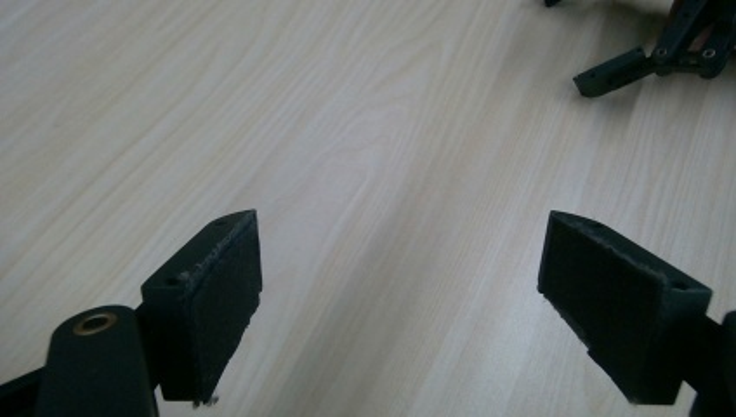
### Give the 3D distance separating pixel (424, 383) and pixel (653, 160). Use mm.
208

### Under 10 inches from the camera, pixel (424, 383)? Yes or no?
yes

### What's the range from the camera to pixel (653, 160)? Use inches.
9.7

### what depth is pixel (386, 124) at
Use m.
0.250

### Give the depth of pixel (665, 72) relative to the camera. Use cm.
23.1

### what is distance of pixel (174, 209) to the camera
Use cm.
22.0

